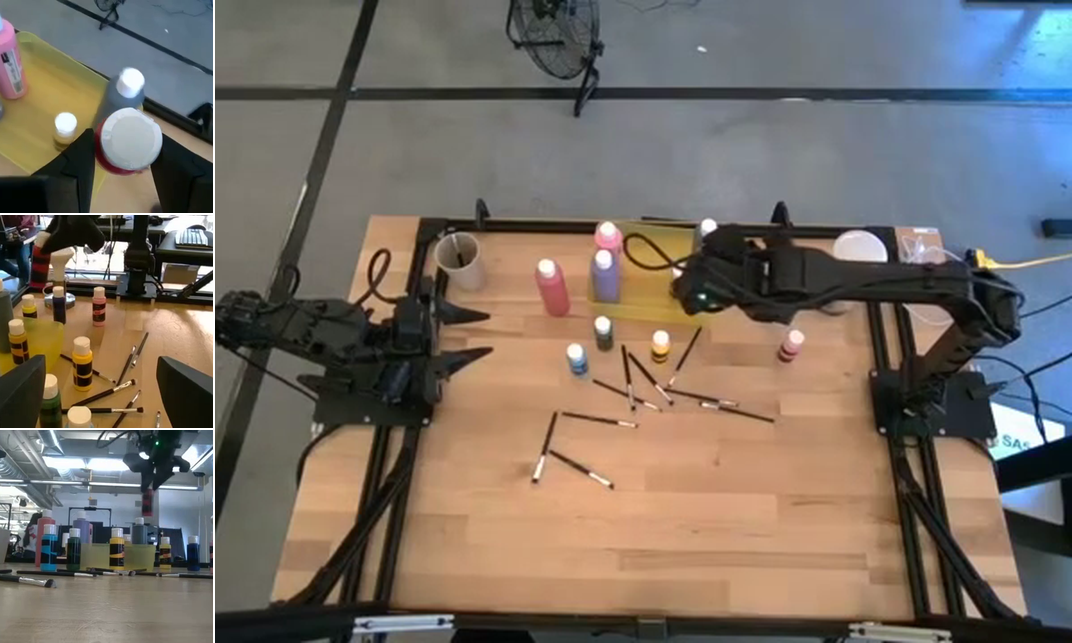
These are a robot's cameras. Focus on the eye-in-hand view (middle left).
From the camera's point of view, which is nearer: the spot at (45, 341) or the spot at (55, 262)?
spot at (45, 341)
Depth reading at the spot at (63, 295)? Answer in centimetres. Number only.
62.6
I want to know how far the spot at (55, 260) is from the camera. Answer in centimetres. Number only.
68.1
